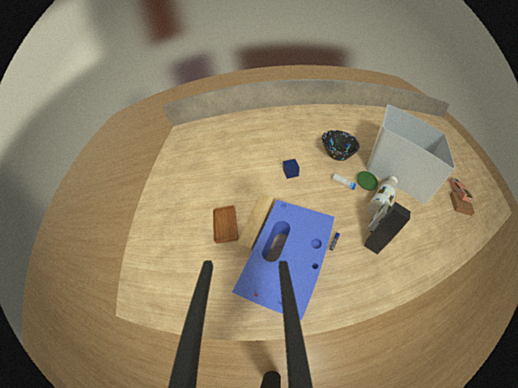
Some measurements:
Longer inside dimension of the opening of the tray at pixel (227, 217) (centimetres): 8.9 cm
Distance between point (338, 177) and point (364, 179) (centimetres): 9.5 cm
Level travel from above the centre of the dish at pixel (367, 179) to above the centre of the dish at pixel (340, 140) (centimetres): 14.3 cm
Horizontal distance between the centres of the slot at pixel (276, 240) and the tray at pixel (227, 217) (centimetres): 14.4 cm
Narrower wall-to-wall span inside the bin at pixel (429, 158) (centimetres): 21.1 cm
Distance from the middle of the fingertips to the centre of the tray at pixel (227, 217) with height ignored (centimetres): 19.4 cm
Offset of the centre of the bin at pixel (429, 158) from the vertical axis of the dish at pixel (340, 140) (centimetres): 24.6 cm
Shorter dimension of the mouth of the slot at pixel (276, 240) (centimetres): 3.4 cm
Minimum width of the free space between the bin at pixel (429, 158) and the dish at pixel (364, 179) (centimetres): 1.0 cm
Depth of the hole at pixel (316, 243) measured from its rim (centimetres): 1.2 cm
